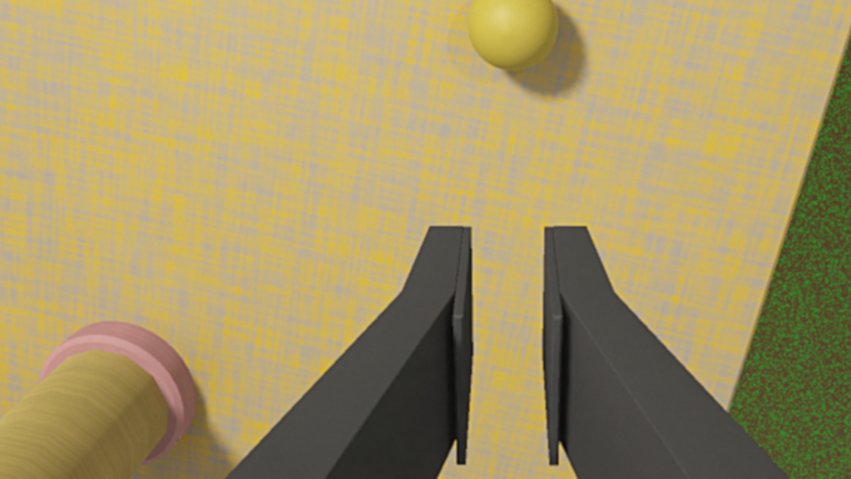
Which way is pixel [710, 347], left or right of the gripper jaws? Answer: right
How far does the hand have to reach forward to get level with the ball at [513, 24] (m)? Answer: 0.275 m
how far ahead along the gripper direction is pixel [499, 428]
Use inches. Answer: 12.3 in
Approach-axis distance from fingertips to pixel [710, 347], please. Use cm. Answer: 30.1 cm
